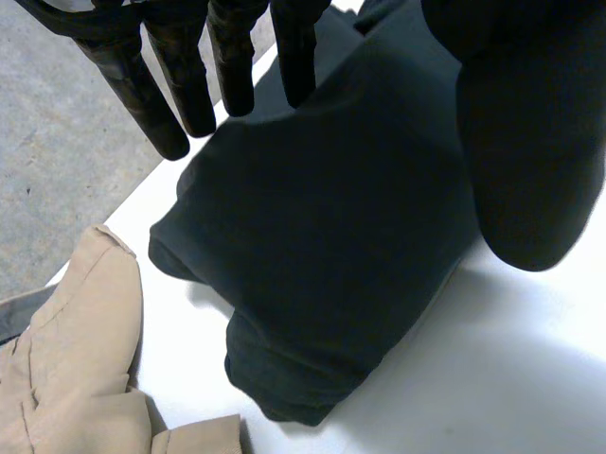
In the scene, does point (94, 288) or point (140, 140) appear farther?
point (140, 140)

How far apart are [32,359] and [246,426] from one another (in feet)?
0.75

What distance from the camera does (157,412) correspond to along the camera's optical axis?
187 millimetres

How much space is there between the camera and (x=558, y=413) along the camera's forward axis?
0.10m

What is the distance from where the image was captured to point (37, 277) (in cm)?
52.3

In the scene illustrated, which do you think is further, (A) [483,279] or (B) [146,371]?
(B) [146,371]

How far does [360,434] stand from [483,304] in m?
0.06

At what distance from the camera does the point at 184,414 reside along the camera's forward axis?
0.18 m

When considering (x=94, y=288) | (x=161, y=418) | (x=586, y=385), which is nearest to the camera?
(x=586, y=385)

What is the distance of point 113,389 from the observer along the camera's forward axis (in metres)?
0.20

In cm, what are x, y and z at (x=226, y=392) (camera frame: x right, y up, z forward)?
(-3.5, -7.4, 17.0)

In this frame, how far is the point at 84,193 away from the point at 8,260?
130mm

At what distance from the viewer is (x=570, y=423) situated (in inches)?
3.84

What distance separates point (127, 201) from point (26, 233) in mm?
142

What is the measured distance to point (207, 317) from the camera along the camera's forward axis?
21.6 centimetres

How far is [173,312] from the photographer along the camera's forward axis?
0.24m

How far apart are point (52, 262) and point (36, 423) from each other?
390 mm

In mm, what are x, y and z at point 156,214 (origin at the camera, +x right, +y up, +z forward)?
(-156, 17, 393)

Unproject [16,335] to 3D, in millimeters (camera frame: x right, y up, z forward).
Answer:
(-310, -114, 397)

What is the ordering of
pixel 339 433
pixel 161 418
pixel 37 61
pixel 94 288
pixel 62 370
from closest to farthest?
pixel 339 433 < pixel 161 418 < pixel 62 370 < pixel 94 288 < pixel 37 61

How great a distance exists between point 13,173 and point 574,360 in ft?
1.99

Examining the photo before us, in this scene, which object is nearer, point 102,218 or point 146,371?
point 146,371

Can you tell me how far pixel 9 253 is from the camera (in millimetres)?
498
